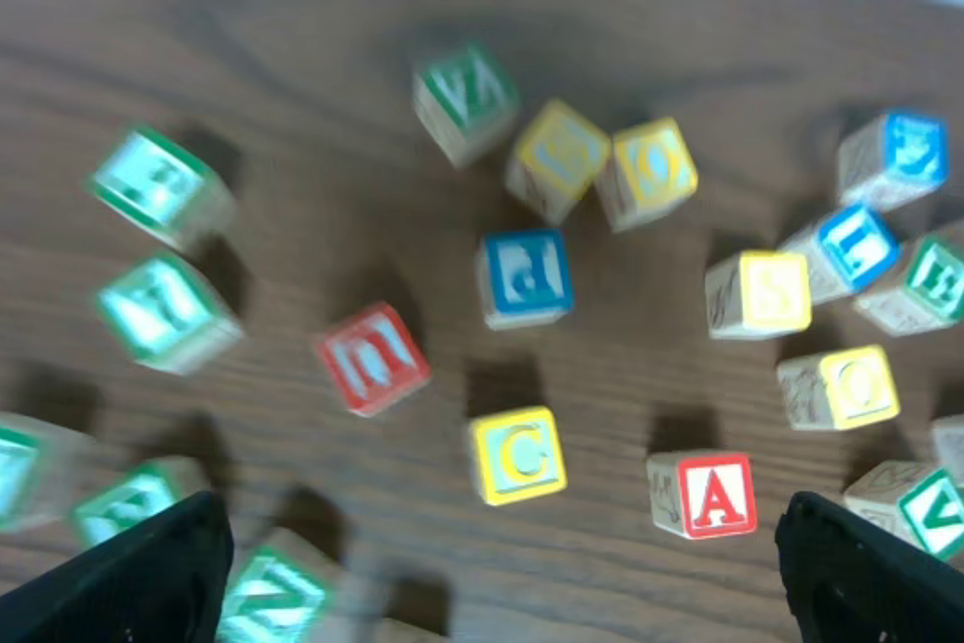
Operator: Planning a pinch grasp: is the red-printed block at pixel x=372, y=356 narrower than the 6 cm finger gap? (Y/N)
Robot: Y
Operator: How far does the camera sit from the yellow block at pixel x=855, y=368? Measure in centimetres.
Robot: 23.5 cm
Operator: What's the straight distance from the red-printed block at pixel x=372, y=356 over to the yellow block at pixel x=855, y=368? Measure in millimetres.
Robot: 193 mm
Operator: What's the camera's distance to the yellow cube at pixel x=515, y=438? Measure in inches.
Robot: 8.2 in
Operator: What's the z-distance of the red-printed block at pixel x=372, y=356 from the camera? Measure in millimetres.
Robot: 205 mm
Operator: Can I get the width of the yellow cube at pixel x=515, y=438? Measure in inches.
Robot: 1.2 in
